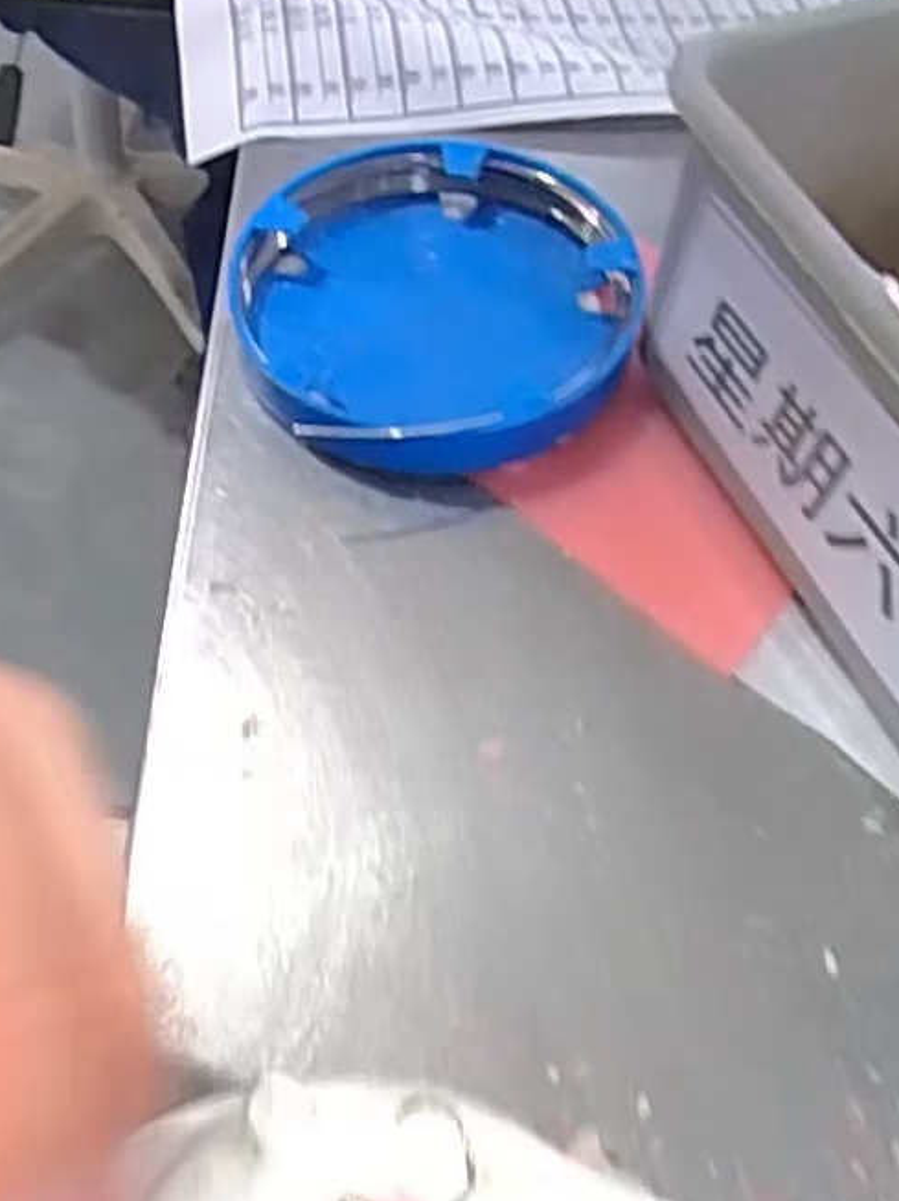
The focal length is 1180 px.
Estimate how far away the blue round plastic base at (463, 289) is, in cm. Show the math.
Endpoints: (229, 310), (644, 310)
Actual size ≈ 8.3 cm
Apparent size = 644 - 229 = 415 px
Distance = focal length * actual size / apparent size = 1180 * 8.3 / 415 = 23.6 cm
